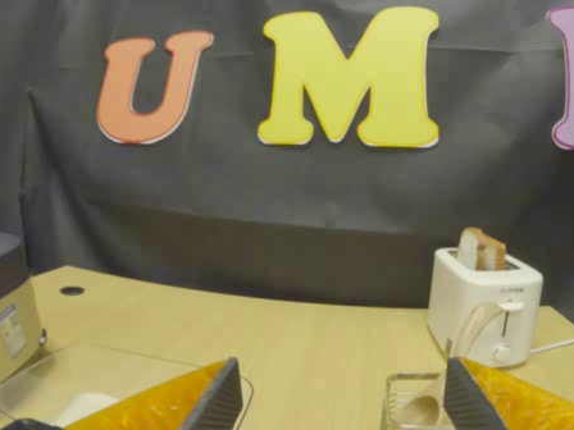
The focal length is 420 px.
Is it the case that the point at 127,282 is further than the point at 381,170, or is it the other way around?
the point at 127,282

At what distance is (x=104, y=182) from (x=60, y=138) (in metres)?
0.226

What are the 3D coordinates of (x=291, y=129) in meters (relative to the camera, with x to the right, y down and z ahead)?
(0.008, -0.194, 0.826)

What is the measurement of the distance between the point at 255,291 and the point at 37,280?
542mm

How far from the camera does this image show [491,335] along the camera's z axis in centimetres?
49.2

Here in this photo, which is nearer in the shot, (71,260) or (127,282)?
(127,282)

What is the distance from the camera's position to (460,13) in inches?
26.74

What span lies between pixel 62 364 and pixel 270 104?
0.668m

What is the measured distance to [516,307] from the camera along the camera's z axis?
0.477 m

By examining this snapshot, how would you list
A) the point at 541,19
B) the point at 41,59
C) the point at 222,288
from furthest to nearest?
the point at 41,59 > the point at 222,288 > the point at 541,19

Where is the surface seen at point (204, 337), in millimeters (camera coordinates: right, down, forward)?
(-140, 226, 661)

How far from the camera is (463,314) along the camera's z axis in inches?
20.09

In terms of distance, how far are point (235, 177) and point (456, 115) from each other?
459mm

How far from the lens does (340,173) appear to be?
79.3cm

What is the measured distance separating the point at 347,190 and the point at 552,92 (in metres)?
0.442

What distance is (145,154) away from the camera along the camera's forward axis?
944 mm

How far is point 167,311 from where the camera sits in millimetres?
769

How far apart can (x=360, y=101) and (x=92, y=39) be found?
2.668 feet

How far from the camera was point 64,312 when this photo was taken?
716 mm

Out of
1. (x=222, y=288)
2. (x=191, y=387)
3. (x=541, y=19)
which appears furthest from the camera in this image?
(x=222, y=288)

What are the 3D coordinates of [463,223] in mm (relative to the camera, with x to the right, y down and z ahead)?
(322, 17, 725)

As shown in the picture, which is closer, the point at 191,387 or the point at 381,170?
the point at 191,387

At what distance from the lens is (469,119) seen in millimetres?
694
